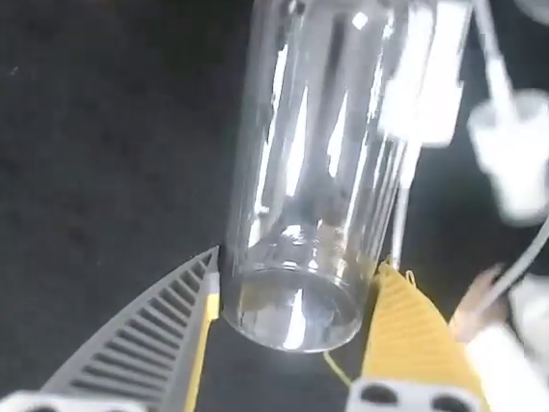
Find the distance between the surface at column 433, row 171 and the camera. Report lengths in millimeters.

That's 161 mm.

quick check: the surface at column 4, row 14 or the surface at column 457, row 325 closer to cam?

It looks like the surface at column 4, row 14 is nearer.

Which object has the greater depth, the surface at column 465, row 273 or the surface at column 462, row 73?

Probably the surface at column 465, row 273.

